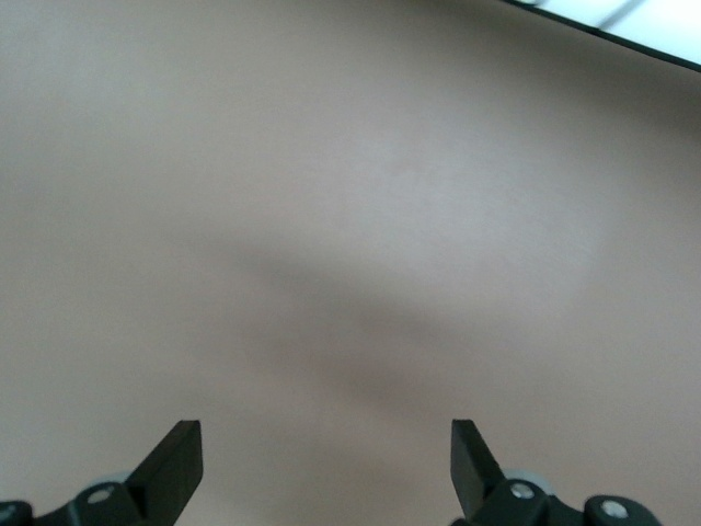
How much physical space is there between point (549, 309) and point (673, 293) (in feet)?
0.420

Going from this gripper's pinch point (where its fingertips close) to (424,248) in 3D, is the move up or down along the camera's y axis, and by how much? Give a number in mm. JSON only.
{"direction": "up", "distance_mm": 84}

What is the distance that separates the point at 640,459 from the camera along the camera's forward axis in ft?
1.537

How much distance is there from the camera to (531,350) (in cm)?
47.2

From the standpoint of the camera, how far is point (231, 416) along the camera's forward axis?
52.4 centimetres

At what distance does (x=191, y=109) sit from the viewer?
0.495 meters

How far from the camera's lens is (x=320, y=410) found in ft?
1.669

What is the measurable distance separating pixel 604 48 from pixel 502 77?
10.4 centimetres

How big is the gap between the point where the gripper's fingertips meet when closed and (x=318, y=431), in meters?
0.374

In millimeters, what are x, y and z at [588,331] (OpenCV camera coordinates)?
(258, 70, 463)

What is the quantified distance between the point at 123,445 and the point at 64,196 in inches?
12.83

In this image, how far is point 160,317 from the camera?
1.718 feet

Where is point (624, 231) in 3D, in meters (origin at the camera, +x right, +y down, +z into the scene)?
(0.289, -0.038, 0.450)

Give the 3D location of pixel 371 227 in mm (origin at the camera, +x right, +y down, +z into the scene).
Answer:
(20, -46, 482)

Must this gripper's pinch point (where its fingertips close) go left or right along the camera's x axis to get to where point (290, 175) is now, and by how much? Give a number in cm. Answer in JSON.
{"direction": "left", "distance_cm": 6.2}

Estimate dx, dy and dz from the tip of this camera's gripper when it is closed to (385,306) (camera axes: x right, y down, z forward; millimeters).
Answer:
(46, -18, 324)

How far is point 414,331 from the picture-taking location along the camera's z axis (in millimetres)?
487

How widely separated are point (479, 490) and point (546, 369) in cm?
40.5

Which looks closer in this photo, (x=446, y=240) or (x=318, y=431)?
(x=446, y=240)

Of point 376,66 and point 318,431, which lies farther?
point 318,431

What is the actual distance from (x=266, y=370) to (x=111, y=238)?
253 mm

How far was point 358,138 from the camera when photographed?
47.5 centimetres

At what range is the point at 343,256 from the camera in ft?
1.605

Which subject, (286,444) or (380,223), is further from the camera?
(286,444)

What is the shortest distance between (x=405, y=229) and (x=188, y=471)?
373 mm
